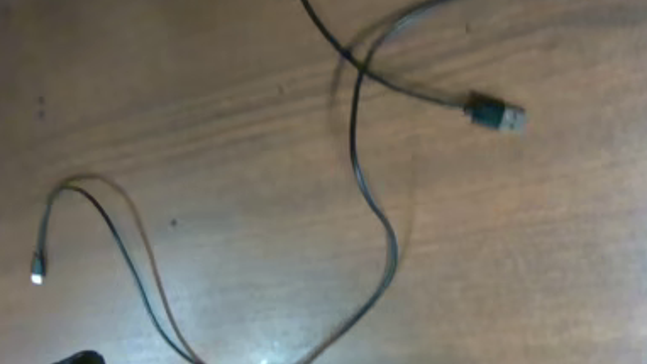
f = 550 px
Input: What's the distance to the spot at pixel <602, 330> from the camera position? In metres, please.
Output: 0.33
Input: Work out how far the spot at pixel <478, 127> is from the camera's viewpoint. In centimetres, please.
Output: 32
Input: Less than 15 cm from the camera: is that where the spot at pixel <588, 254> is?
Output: No.
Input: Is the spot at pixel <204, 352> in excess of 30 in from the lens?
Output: No.
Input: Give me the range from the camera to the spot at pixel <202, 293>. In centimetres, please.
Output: 44
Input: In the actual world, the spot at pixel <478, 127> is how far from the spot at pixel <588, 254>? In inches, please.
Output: 4
